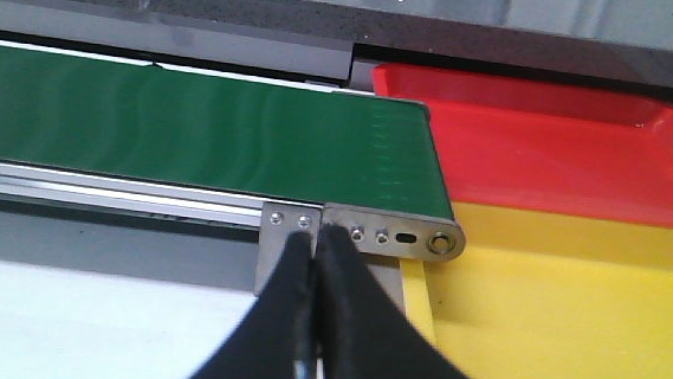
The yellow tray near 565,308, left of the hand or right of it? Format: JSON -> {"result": "right"}
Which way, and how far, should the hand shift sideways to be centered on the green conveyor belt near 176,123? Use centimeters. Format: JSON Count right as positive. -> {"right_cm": -9.5}
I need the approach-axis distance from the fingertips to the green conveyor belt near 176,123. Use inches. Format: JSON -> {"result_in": 10.2}
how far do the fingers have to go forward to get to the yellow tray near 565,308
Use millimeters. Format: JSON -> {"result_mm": 206}
